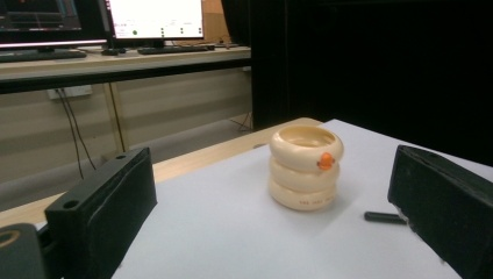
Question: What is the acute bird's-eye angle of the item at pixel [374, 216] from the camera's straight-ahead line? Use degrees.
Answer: 81 deg

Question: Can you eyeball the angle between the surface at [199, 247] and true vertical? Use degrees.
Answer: 90 deg

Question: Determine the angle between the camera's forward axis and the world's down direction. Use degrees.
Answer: 64 deg

